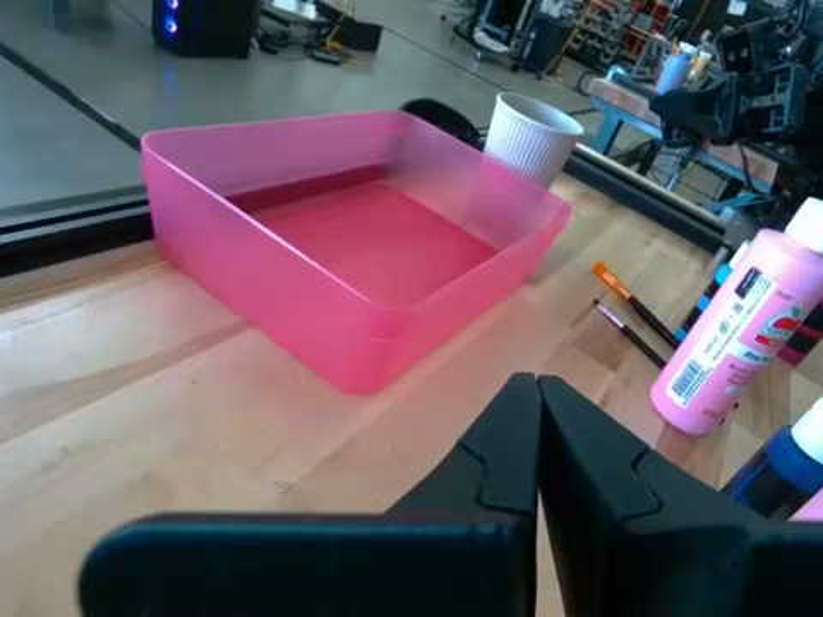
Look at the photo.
<question>Which half of the picture (right or left) would you mask so that the tiny blue bottle seen at (813, 446) stays visible?
A: right B: left</question>
<answer>B</answer>
<question>Would the centre of the photo get closer to the tiny blue bottle seen at (813, 446) if the tiny blue bottle seen at (813, 446) were nudged slightly rightward?
A: yes B: no</question>
<answer>B</answer>
